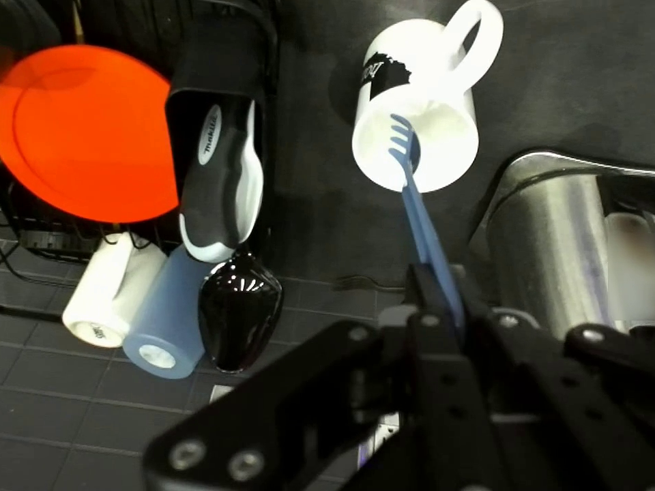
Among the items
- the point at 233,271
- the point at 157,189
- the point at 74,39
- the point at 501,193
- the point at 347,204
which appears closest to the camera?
the point at 233,271

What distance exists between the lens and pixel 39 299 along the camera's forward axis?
599mm

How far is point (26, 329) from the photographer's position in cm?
59.4

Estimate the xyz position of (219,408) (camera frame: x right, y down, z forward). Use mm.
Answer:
(-20, 30, 94)

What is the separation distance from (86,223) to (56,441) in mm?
222

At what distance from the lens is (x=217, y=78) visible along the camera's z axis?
0.286 m

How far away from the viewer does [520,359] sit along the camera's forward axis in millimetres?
104

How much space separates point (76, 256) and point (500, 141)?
445 mm

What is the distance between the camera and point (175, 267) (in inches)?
20.99

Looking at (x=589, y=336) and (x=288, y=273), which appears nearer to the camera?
(x=589, y=336)

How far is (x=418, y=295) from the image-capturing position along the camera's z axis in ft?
0.480

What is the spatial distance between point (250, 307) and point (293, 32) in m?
0.227

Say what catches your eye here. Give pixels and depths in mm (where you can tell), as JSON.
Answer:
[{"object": "white mug", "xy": [415, 58], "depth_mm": 349}, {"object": "steel kettle", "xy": [548, 245], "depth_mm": 437}, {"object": "blue fork", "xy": [423, 224]}, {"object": "orange plate", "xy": [84, 133], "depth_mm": 419}]

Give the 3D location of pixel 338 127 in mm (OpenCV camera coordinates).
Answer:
(11, -110, 468)

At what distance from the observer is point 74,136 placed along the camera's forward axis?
0.420 m

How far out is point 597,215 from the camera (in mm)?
426

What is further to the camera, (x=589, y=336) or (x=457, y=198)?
(x=457, y=198)

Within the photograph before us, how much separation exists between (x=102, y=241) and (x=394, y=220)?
0.304 meters
